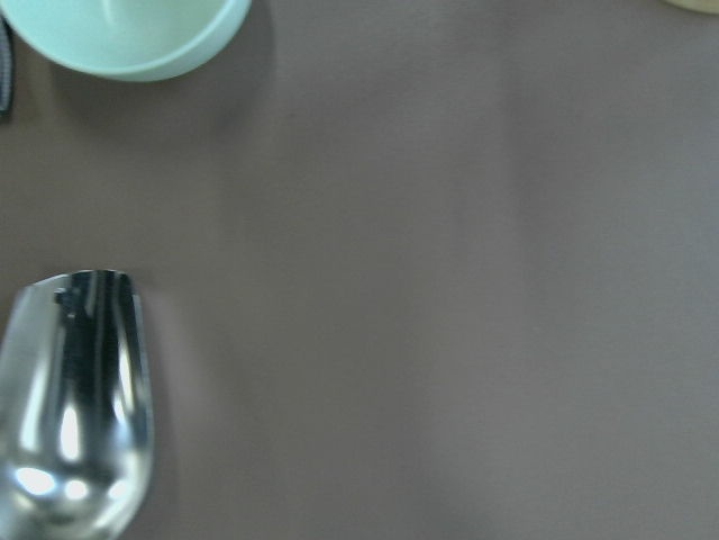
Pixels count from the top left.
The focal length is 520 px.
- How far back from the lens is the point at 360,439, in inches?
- Close to 12 in.
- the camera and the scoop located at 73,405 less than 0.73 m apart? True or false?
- true
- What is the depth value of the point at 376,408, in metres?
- Its depth is about 0.29 m.
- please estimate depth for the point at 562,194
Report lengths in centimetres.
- 28 cm.
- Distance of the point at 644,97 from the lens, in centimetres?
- About 28 cm from the camera.
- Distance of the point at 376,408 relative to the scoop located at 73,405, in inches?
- Roughly 7 in in a straight line.
